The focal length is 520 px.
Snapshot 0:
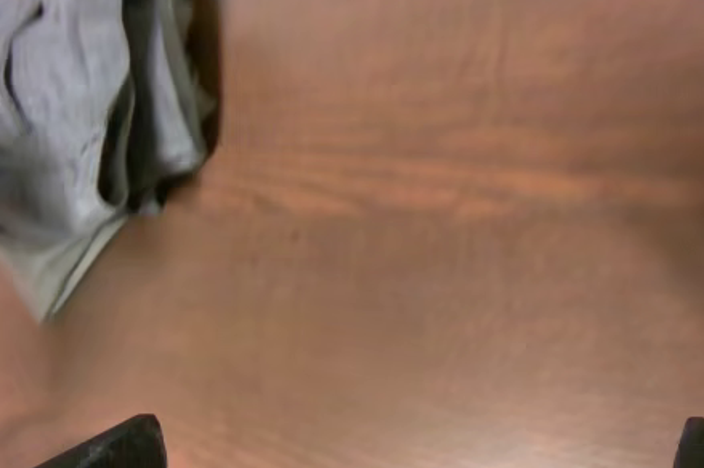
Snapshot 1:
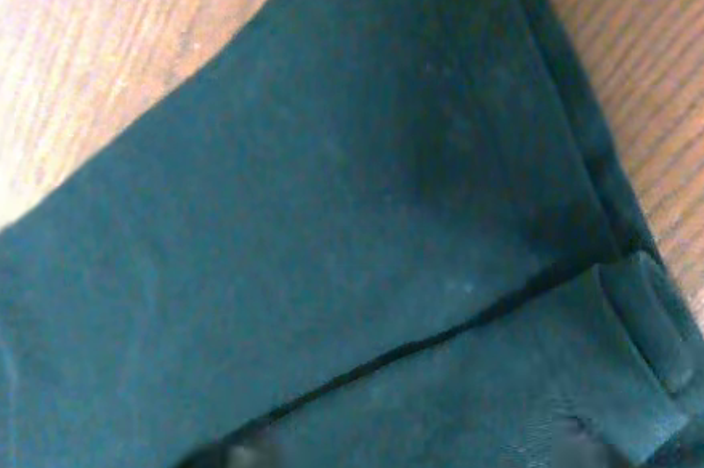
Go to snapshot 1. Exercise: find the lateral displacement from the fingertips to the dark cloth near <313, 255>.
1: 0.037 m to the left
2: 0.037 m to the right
1
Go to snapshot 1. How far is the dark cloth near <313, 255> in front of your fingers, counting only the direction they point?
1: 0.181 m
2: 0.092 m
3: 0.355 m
2
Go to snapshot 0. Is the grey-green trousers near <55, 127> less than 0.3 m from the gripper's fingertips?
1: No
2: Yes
1
